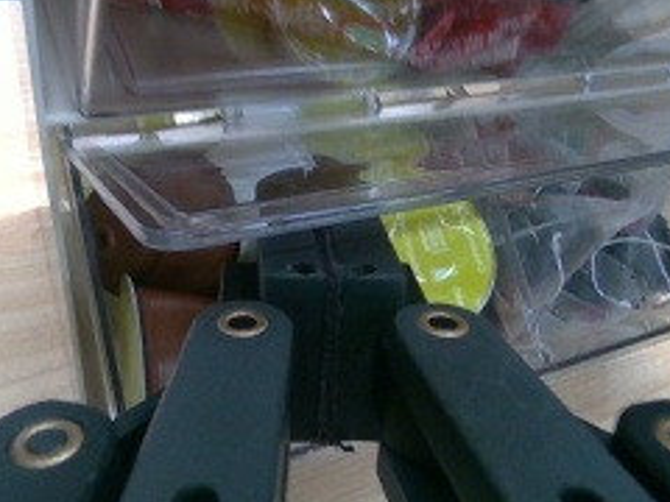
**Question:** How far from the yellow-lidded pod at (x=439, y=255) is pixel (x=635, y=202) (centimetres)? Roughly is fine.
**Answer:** It comes to 12 centimetres.

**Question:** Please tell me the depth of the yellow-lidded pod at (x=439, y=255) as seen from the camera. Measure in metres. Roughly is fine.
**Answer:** 0.19 metres, roughly.

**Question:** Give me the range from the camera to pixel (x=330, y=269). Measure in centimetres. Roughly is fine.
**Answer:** Roughly 9 centimetres.

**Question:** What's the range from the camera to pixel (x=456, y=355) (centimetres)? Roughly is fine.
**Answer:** Depth: 7 centimetres.

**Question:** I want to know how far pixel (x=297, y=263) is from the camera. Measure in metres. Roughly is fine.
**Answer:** It's about 0.09 metres away.

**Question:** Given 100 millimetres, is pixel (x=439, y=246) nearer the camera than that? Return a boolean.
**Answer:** False

